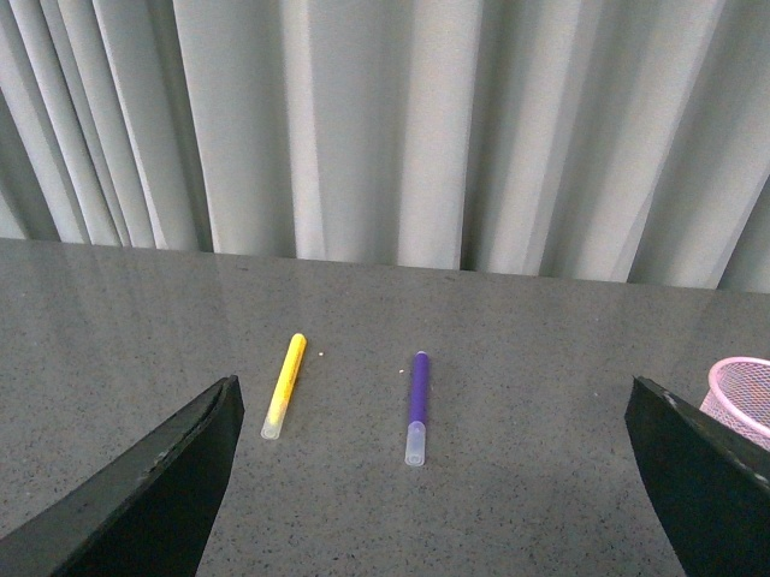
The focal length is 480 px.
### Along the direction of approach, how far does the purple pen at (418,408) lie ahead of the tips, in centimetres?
Roughly 24.6 cm.

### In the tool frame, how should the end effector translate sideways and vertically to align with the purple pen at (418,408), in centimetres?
Right 2.1 cm and down 23.4 cm.

